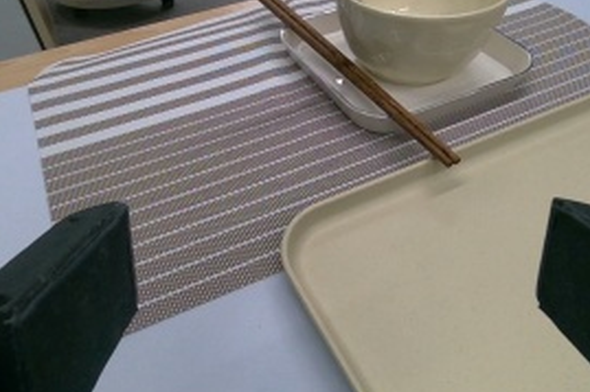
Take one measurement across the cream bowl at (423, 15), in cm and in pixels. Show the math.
True size ~ 10.2 cm
Endpoints: (338, 15), (501, 15)
Size in pixels = 501 - 338 = 163 px
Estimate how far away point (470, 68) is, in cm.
35.7
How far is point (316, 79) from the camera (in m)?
0.340
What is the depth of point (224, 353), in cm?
21.3
